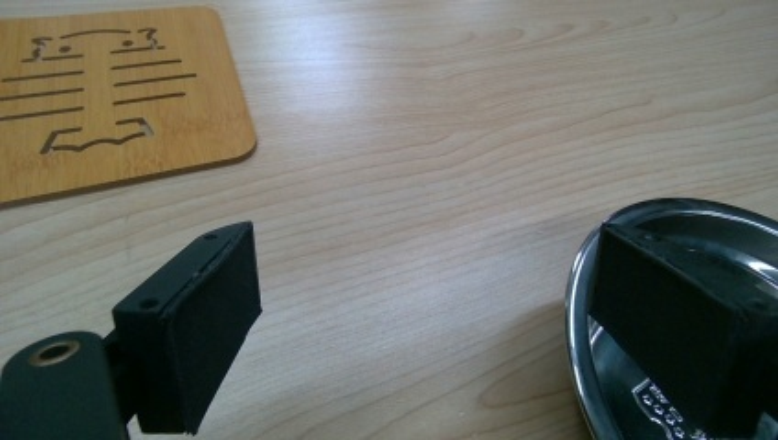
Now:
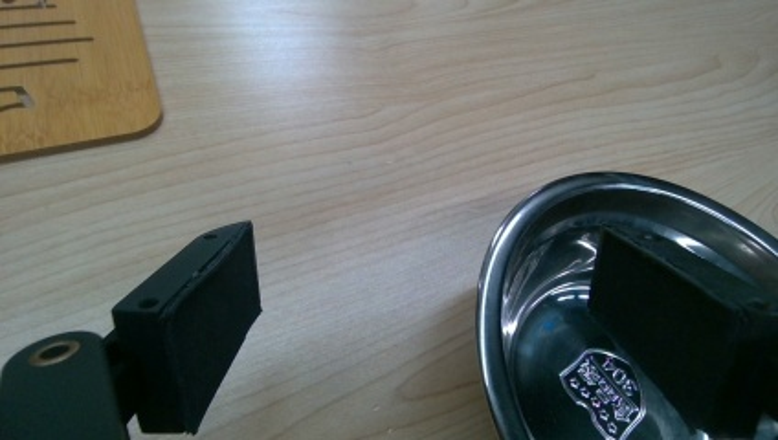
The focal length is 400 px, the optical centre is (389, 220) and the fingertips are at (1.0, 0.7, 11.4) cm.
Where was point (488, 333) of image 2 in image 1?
[578, 345]
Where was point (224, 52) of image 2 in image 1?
[305, 84]
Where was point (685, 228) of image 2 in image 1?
[757, 252]
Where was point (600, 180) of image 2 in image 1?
[672, 206]
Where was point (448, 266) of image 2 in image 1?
[520, 284]
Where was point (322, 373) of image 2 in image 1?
[410, 378]
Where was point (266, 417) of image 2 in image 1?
[364, 416]
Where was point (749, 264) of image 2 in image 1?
out of view
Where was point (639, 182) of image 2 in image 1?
[710, 207]
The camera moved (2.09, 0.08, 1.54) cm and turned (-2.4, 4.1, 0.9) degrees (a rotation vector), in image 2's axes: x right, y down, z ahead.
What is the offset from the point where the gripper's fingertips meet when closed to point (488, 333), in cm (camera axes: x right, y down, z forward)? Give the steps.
Match in image 1: (578, 345)
Lens distortion: small
With the camera's turn undone = (578, 345) rotated by (2.4, -4.1, -0.9) degrees = (544, 321)
Disparity in x = 544 - 488 = 56 px
Pixels from centre = 544 - 389 = 155 px
Depth = (focal length * move right - pixels from centre * move ahead) / disparity = (400 * 2.09 - 155 * 1.54) / 56 = (836 - 238.7) / 56 = 597.3 / 56 = 10.7 cm
Right of the camera = (x - centre x) * depth / focal length = (488 - 389) * 10.7 / 400 = 2.6 cm
Down from the camera = (y - centre y) * depth / focal length = (333 - 220) * 10.7 / 400 = 3.0 cm
From the fingertips = (right, down, depth) - fingertips = (2.6, 3.0, 10.7) - (1.0, 0.7, 11.4) = (1.6, 2.3, -0.7) cm
If I closed now, would that point be between the fingertips? no
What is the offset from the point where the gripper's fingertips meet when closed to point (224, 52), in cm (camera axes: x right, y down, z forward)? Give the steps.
Match in image 1: (305, 84)
Lens distortion: small
With the camera's turn undone = (305, 84) rotated by (2.4, -4.1, -0.9) degrees = (271, 64)
Disparity in x = 271 - 224 = 47 px
Pixels from centre = 271 - 389 = -118 px
Depth = (focal length * move right - pixels from centre * move ahead) / disparity = (400 * 2.09 - (-118) * 1.54) / 47 = (836 - (-181.72)) / 47 = 1017.72 / 47 = 21.7 cm
Right of the camera = (x - centre x) * depth / focal length = (224 - 389) * 21.7 / 400 = -9.0 cm
Down from the camera = (y - centre y) * depth / focal length = (52 - 220) * 21.7 / 400 = -9.1 cm
From the fingertips = (right, down, depth) - fingertips = (-9.0, -9.1, 21.7) - (1.0, 0.7, 11.4) = (-10.0, -9.8, 10.3) cm
If I closed now, would that point be between the fingertips? no
